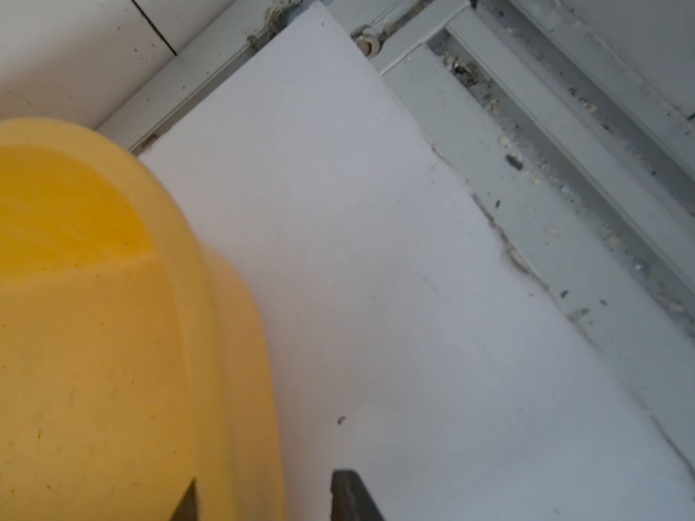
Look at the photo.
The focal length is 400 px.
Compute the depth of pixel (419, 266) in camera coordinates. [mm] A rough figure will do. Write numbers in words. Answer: One hundred twenty-two millimetres
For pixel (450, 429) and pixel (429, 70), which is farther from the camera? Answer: Pixel (429, 70)
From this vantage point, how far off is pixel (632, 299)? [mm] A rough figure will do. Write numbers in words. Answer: One hundred thirty-three millimetres
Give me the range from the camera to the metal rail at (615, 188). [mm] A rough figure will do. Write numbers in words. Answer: One hundred forty-three millimetres
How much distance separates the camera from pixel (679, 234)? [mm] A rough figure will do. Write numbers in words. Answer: One hundred thirty-eight millimetres
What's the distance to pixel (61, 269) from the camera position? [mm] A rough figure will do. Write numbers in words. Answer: One hundred eighteen millimetres
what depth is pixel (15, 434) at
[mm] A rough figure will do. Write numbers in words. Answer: One hundred fourteen millimetres
